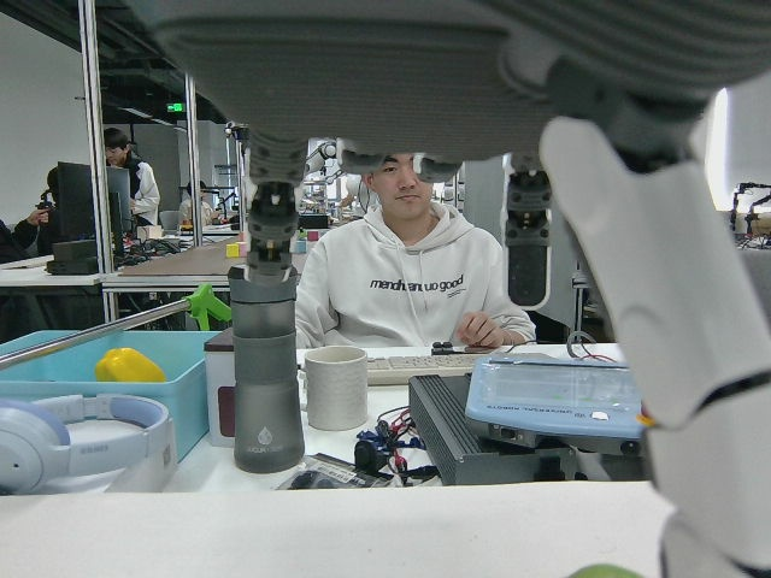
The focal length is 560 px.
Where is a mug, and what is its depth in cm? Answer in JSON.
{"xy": [335, 388], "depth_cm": 71.8}
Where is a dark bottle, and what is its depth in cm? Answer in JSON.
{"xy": [265, 372], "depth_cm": 60.6}
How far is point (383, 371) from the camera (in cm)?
89.7
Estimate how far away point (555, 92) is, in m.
0.080
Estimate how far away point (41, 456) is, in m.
0.437
